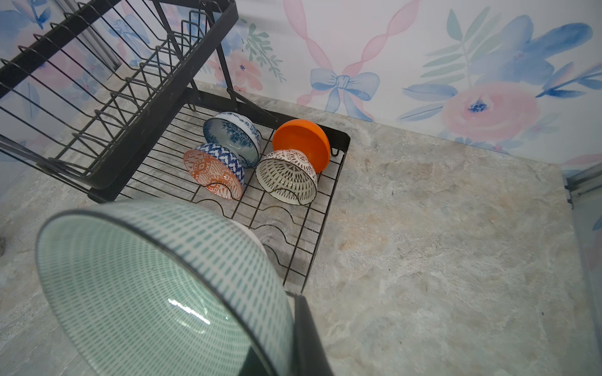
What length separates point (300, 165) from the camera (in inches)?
12.56

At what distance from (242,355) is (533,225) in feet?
1.768

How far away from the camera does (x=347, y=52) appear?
0.394 m

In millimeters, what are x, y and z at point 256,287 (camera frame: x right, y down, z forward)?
(-8, 27, 62)

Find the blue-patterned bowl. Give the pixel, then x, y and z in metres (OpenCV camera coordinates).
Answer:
(233, 137), at (-0.110, -0.100, 0.446)

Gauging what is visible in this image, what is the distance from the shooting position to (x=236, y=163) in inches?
13.87

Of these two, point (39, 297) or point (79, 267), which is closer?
point (79, 267)

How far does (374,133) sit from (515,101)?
0.741 ft

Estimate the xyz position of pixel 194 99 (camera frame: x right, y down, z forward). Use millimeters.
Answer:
(-211, -193, 491)

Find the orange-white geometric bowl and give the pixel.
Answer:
[213,174]

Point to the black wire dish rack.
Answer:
[342, 143]

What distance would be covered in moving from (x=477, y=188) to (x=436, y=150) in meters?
0.101

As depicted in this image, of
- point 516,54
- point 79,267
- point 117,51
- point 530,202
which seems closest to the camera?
point 79,267

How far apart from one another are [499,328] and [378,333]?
0.183 metres

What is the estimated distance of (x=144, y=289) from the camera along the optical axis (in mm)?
119

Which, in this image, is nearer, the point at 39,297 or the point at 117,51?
the point at 39,297

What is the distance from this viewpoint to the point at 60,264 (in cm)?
8.8

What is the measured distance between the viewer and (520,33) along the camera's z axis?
0.294 m

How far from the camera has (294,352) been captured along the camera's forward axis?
0.215 feet

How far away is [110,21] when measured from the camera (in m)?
0.527
